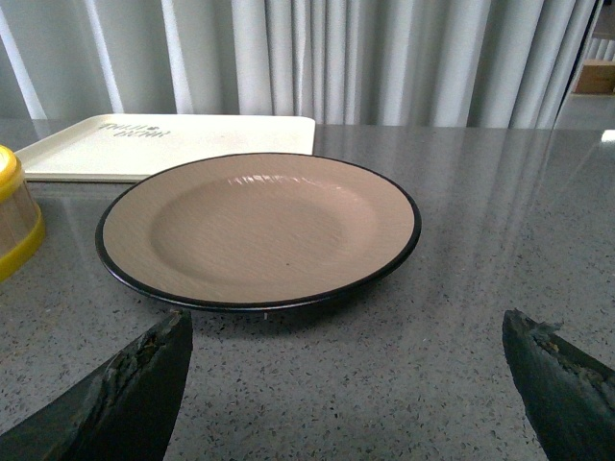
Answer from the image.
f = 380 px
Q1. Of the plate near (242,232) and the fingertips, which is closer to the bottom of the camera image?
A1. the fingertips

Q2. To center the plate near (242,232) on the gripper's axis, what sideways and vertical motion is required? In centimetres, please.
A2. 6.2 centimetres left, then 8.5 centimetres down

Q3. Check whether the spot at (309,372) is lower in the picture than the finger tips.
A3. yes

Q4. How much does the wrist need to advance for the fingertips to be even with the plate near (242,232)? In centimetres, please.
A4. approximately 19.5 centimetres

